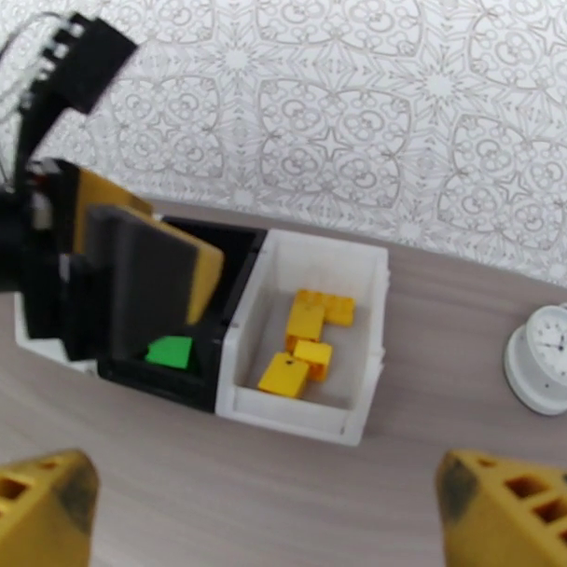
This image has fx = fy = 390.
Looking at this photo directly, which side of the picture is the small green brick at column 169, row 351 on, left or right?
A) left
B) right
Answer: A
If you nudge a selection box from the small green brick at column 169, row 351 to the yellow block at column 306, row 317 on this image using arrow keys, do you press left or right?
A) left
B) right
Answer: B
